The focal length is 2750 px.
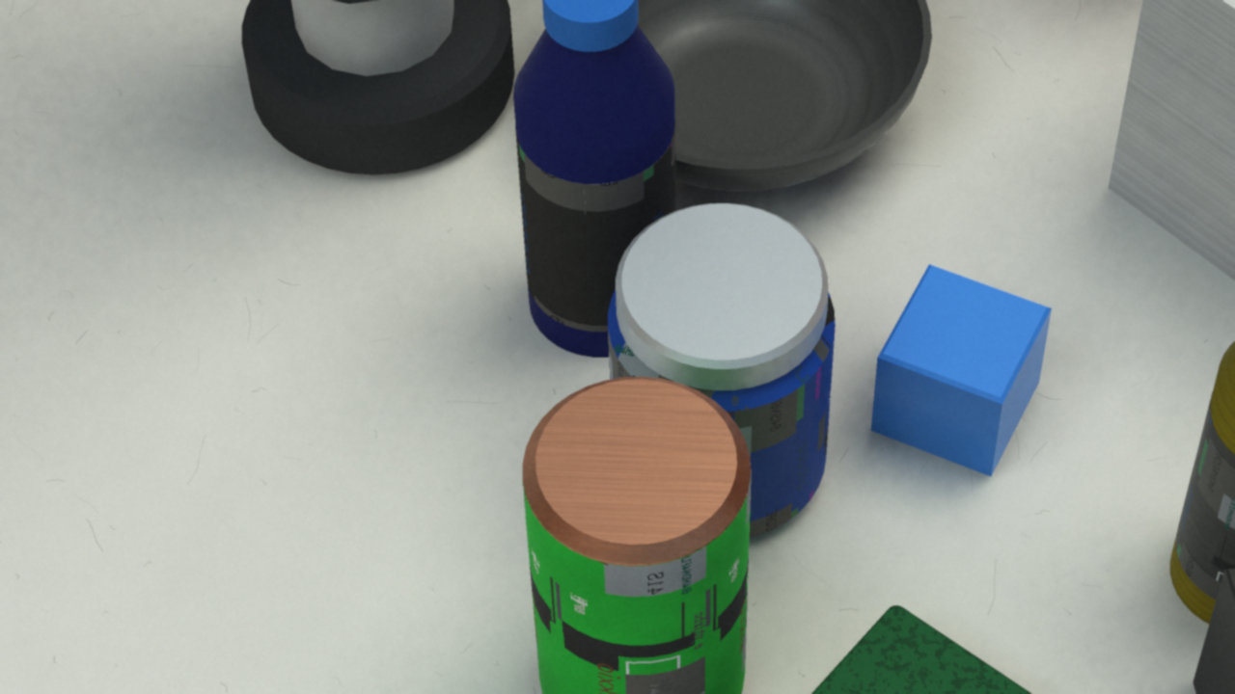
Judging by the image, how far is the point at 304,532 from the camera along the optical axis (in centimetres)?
92.4

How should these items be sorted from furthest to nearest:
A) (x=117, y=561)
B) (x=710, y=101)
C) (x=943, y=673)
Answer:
(x=710, y=101)
(x=117, y=561)
(x=943, y=673)

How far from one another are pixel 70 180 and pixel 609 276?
0.223 metres

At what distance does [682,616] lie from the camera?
0.801m

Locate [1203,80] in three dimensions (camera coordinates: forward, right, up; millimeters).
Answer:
(931, 198, 90)

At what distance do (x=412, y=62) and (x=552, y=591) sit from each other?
27.0 cm

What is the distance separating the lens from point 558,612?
81.4 cm

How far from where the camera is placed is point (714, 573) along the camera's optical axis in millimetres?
794

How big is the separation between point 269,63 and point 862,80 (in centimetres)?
22.0

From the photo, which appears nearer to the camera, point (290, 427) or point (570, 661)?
point (570, 661)

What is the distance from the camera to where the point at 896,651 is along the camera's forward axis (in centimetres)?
86.0

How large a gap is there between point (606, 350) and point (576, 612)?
0.176 meters

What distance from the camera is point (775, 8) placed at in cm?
105.5

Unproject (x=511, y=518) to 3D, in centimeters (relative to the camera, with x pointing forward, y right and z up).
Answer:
(92.6, -3.6, -5.8)

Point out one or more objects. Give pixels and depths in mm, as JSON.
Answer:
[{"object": "bowl", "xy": [784, 83], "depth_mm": 1038}, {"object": "jar", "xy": [736, 336], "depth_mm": 846}]

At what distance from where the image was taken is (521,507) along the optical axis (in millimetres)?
929

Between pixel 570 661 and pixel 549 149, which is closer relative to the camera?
pixel 570 661

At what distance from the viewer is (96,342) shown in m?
0.975
